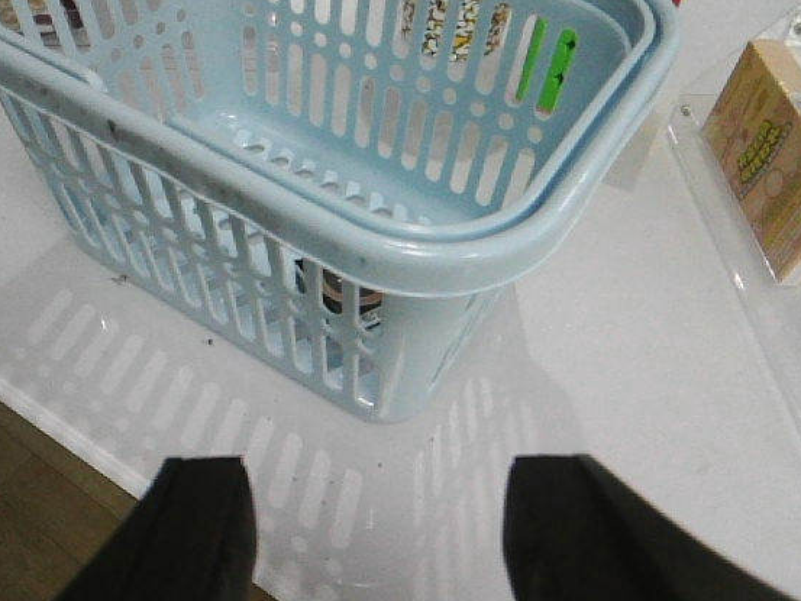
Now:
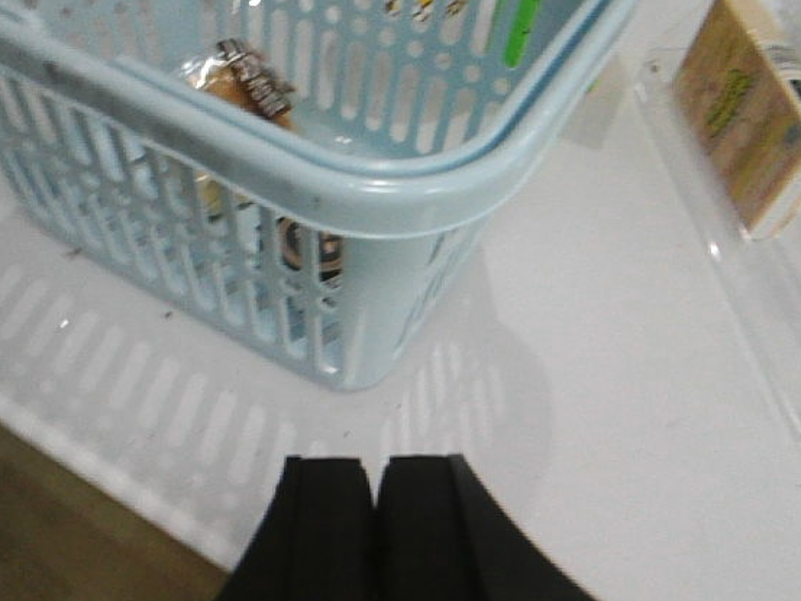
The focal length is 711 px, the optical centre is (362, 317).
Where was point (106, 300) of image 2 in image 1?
[150, 326]
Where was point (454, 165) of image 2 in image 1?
[491, 232]
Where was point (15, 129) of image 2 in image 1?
[70, 168]
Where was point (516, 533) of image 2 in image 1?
on the gripper
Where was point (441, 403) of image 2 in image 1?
[469, 438]
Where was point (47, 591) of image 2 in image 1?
hidden
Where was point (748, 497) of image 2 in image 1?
[770, 544]
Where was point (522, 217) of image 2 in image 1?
[553, 255]
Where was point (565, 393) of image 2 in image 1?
[592, 433]
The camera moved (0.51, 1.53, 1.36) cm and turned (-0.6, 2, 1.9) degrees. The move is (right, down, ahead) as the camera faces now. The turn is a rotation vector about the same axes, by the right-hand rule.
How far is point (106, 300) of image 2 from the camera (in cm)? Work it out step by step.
In image 1: (150, 326)
Lens distortion: small
Without the rotation = (150, 326) rotated by (0.6, -2, -1.9) degrees = (123, 326)
Shift in y = 326 - 300 = 26 px
Pixels from centre = 326 - 317 = 9 px
Depth = (focal length × move down - pixels from centre × move ahead) / shift = (711 × 1.53 - 9 × 1.36) / 26 = (1087.83 - 12.24) / 26 = 1075.59 / 26 = 41.4 cm
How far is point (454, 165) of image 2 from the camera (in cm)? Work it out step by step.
In image 1: (491, 232)
Lens distortion: small
Without the rotation = (491, 232) rotated by (0.6, -2, -1.9) degrees = (463, 221)
Shift in y = 221 - 165 = 56 px
Pixels from centre = 221 - 317 = -96 px
Depth = (focal length × move down - pixels from centre × move ahead) / shift = (711 × 1.53 - (-96) × 1.36) / 56 = (1087.83 - (-130.56)) / 56 = 1218.39 / 56 = 21.8 cm
